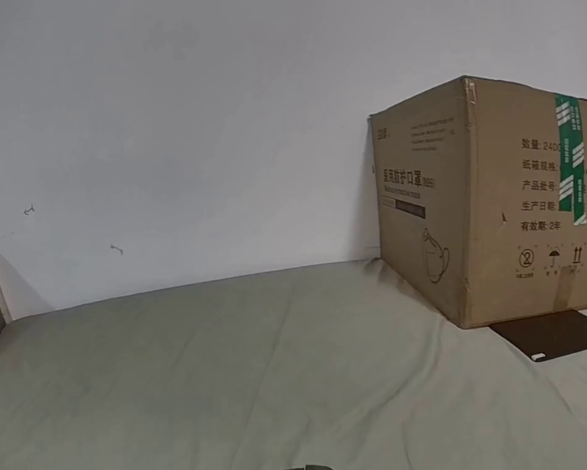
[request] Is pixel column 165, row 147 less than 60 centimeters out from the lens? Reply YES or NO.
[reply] NO
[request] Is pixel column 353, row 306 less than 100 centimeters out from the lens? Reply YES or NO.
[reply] YES
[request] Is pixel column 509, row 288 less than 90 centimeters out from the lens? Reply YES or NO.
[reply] YES
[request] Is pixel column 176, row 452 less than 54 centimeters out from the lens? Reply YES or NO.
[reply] YES
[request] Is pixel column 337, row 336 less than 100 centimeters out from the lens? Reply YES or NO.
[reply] YES
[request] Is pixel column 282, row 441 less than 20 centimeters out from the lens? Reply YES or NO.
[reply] NO
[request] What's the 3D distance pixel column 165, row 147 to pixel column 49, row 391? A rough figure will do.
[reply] approx. 81 centimeters
